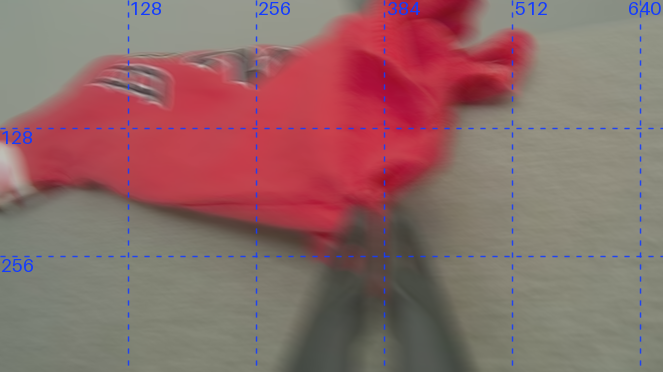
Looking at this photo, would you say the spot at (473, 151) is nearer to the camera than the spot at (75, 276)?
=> Yep.
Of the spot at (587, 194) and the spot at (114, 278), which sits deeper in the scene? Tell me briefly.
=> I think the spot at (114, 278).
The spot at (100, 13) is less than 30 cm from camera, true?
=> Nope.
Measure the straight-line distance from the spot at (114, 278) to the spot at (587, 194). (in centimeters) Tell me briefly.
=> My estimate is 18.8 cm.
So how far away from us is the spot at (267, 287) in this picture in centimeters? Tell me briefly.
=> Looks like 14.9 cm.
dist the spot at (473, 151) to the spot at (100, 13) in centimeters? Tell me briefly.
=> Just about 68.8 cm.
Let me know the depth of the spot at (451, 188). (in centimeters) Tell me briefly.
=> Close to 15.6 cm.
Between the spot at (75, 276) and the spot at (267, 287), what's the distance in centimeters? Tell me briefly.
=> Looks like 10.2 cm.
